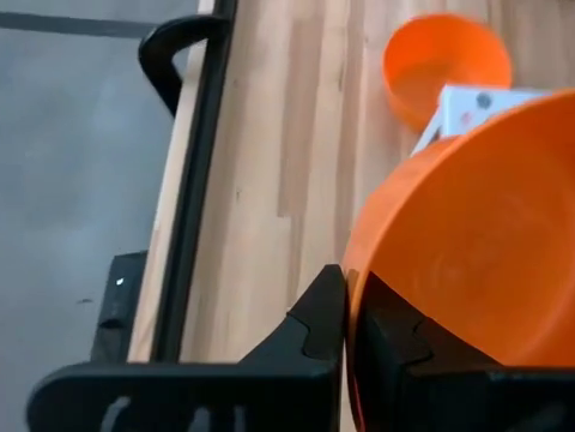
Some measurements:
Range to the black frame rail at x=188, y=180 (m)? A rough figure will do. 0.38 m
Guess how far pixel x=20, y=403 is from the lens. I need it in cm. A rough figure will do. 117 cm
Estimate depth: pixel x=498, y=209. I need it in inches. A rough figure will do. 5 in
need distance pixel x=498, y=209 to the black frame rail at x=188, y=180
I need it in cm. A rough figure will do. 30 cm
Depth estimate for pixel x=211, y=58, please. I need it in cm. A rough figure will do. 41 cm
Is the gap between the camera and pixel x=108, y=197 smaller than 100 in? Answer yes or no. yes
